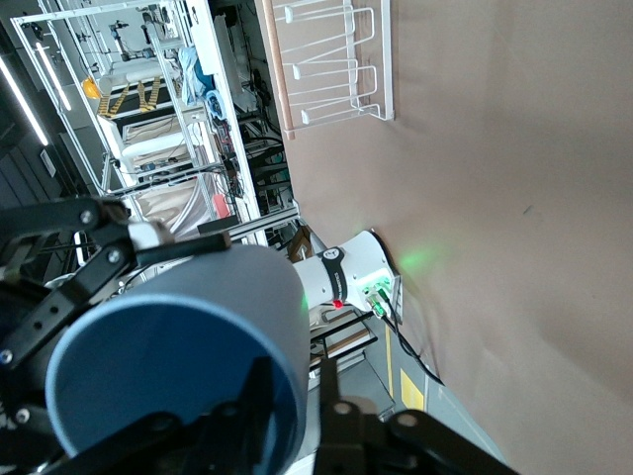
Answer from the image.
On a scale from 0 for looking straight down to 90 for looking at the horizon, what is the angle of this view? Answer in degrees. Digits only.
76
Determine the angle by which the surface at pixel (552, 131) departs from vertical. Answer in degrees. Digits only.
90
